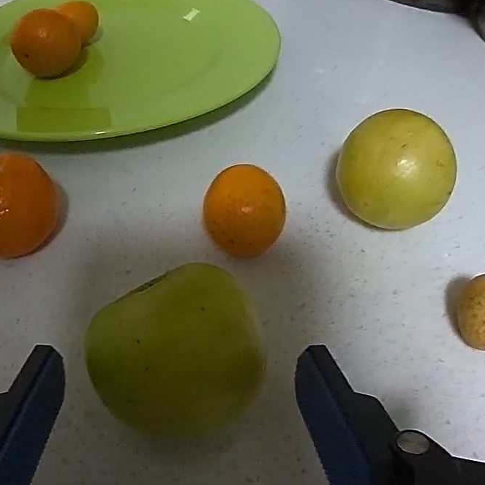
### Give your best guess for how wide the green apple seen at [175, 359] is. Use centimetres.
The green apple seen at [175, 359] measures 4.5 cm across.

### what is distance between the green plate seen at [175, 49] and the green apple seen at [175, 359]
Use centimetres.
The distance separating the green plate seen at [175, 49] and the green apple seen at [175, 359] is roughly 22.2 cm.

